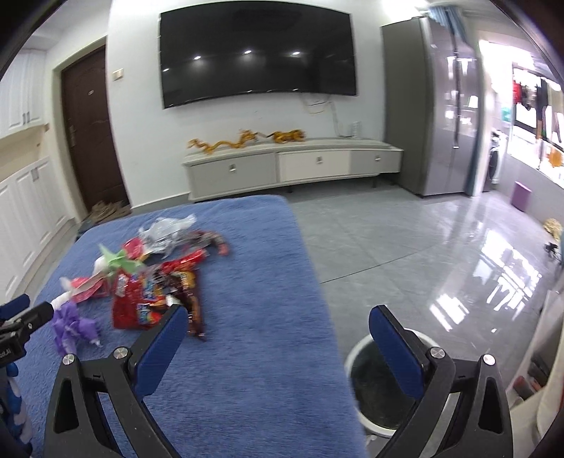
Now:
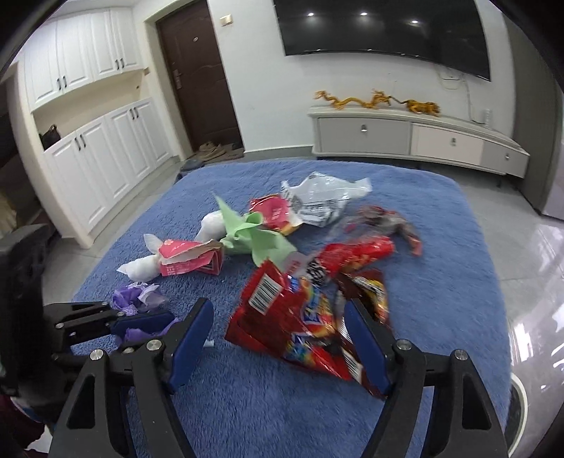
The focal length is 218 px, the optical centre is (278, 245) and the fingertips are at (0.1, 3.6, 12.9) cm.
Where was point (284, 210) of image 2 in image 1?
[140, 246]
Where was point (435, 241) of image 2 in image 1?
[247, 243]
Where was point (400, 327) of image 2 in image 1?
[212, 299]
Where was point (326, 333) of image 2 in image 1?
[160, 304]
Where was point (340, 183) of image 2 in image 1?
[173, 222]
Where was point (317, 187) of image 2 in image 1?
[161, 227]
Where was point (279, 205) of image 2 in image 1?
[137, 244]
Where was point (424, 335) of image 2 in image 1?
[228, 301]
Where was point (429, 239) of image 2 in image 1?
[242, 243]
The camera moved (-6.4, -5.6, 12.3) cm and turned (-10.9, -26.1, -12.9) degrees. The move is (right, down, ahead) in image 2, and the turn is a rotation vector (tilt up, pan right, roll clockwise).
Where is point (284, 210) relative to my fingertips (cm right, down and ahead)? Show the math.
In image 1: (140, 246)
Lens distortion: too large to triangulate
Depth by eye ≈ 22.1 cm
Right of the camera = (x − centre x) × depth / focal length = (284 − 278) × 22.1 / 218 = 0.6 cm
Down from the camera = (y − centre y) × depth / focal length = (210 − 245) × 22.1 / 218 = -3.5 cm
Offset = (right, down, depth) − fingertips = (0.6, -3.5, 22.1) − (0.1, 3.6, 12.9) = (0.5, -7.1, 9.2) cm
Would closing now pinch that exact spot? no
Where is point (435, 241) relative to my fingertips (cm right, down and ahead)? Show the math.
In image 1: (247, 243)
Lens distortion: too large to triangulate
Depth by eye ≈ 19.6 cm
Right of the camera ≈ 17.5 cm
Down from the camera ≈ -0.4 cm
Offset = (right, down, depth) − fingertips = (17.5, -0.4, 19.6) − (0.1, 3.6, 12.9) = (17.4, -4.0, 6.7) cm
Would closing now pinch that exact spot? no
